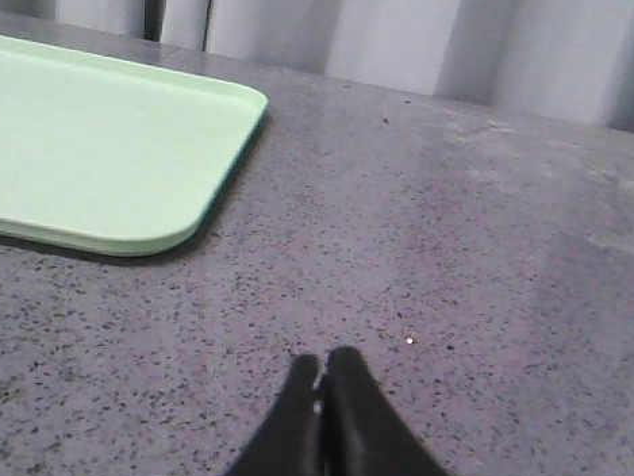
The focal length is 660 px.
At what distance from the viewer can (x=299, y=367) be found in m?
0.11

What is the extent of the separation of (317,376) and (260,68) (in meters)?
0.56

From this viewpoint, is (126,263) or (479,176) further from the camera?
(479,176)

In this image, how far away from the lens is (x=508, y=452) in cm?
22.9

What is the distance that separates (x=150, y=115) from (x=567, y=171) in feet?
1.02

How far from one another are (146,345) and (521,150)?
0.39 m

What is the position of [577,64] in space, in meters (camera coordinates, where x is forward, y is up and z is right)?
(0.632, 0.165, 0.248)

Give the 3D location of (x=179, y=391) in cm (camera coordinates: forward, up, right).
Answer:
(22.7, -5.2, -4.7)

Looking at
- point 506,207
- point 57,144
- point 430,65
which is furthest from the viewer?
point 430,65

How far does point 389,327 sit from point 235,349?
2.68 inches

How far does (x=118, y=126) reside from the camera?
0.43 m

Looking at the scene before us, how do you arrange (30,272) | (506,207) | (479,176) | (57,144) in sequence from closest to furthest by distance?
(30,272) → (57,144) → (506,207) → (479,176)

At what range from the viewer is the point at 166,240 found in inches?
11.49

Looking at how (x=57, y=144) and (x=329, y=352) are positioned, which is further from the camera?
(x=57, y=144)

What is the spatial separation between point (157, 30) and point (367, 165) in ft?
1.12

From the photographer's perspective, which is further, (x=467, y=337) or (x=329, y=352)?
(x=467, y=337)

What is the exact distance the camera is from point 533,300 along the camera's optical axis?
0.32 meters

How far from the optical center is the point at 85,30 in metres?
0.65

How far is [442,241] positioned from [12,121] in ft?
0.87

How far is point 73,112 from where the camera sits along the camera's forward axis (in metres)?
0.43

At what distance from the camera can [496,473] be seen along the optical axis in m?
0.22

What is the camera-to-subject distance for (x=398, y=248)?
0.35 meters

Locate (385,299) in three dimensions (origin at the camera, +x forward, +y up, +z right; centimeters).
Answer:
(30.1, -2.8, 3.1)
